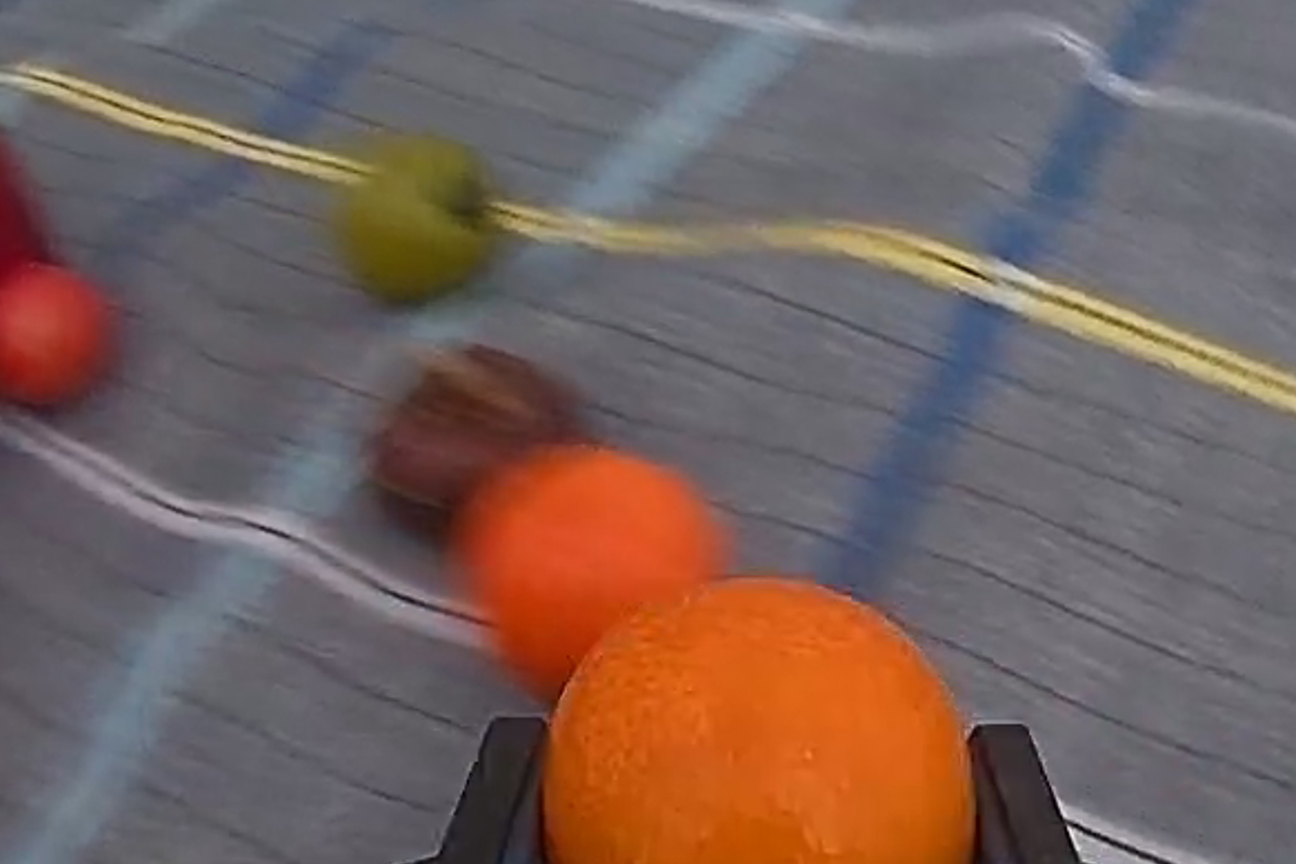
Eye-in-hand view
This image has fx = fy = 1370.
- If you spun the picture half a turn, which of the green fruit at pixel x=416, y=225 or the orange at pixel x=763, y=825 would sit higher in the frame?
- the orange
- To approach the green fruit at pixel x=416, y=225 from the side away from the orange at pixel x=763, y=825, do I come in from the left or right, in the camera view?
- left
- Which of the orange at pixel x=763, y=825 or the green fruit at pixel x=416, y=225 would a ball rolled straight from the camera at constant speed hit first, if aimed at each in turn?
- the orange
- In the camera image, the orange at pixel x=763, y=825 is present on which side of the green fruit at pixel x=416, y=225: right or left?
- right
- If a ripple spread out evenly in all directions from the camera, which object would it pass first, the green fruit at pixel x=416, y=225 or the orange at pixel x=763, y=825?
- the orange
